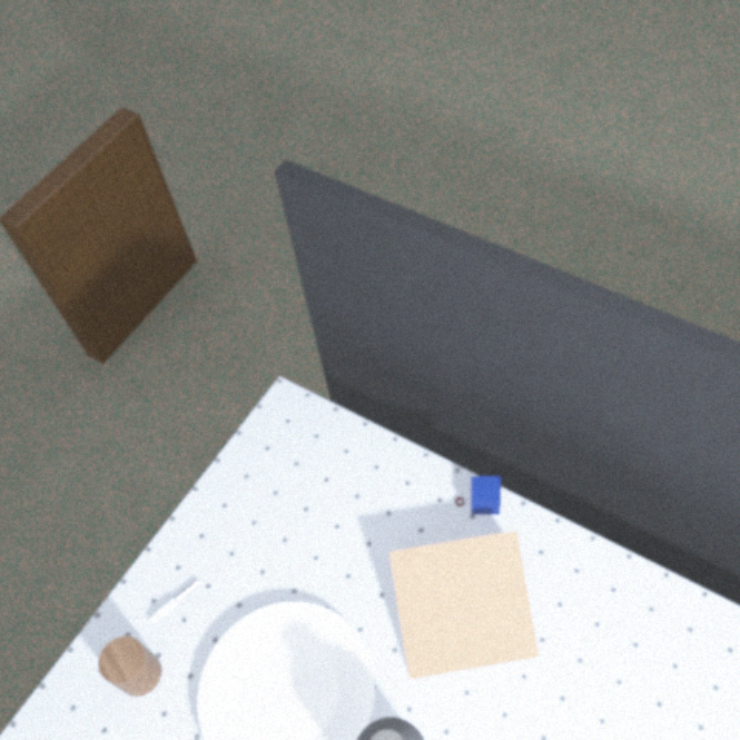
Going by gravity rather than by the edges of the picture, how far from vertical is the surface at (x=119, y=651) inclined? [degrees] 90°
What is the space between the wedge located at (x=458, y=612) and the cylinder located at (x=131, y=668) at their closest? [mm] 244 mm
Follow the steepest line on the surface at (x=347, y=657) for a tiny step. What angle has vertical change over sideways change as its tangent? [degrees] 26°
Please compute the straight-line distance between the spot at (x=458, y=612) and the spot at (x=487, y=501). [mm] 121 mm
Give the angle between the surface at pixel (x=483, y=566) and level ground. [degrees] 26°
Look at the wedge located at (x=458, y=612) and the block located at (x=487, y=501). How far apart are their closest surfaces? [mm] 41 mm
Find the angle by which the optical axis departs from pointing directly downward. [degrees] 33°
